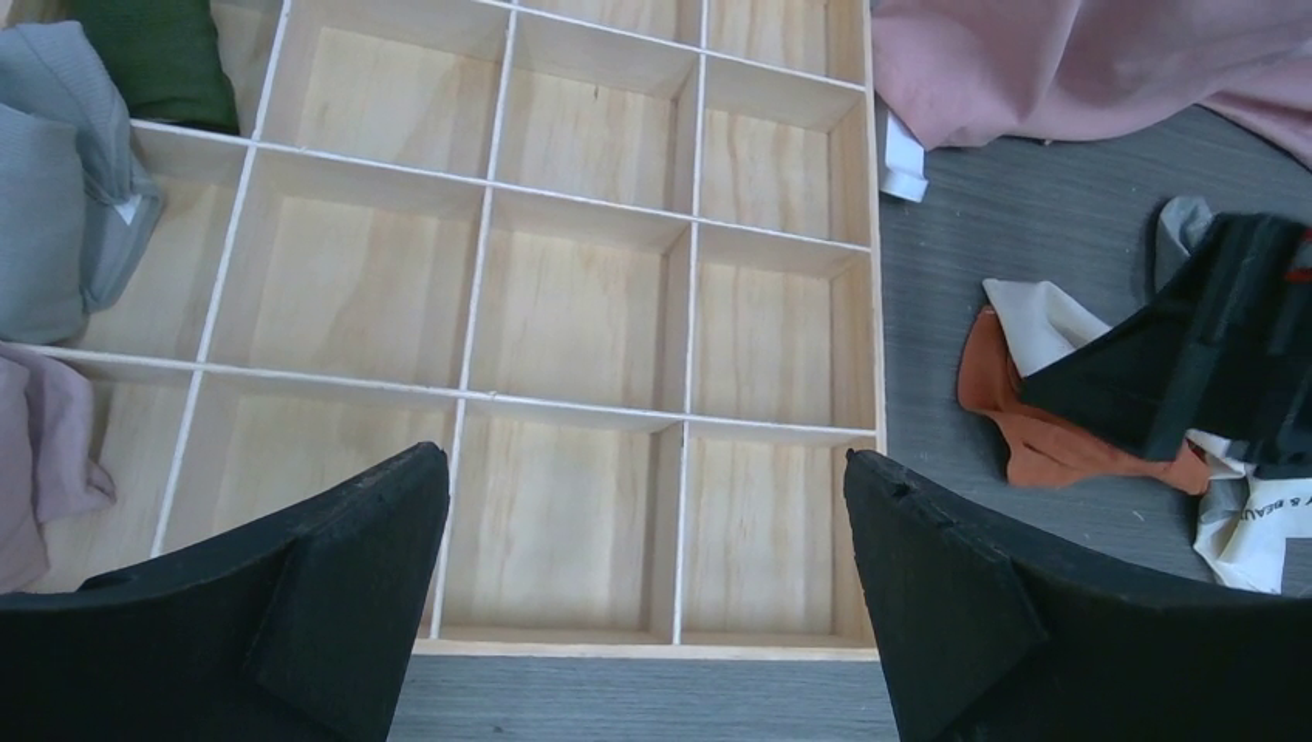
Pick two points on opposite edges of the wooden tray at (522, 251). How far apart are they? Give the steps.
Physical size ≈ 39.9 cm
Edges: (93, 321), (880, 330)
Size in pixels = √((880 − 93)² + (330 − 321)²) = 787 px
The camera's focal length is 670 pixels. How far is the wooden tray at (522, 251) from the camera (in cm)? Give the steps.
Distance = focal length × physical size / size in pixels = 670 × 39.9 / 787 = 34.0 cm
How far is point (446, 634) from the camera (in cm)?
29.7
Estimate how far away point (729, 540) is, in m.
0.37
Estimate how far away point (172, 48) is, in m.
0.32
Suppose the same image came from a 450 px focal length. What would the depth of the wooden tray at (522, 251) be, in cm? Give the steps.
Distance = focal length × physical size / size in pixels = 450 × 39.9 / 787 = 22.8 cm
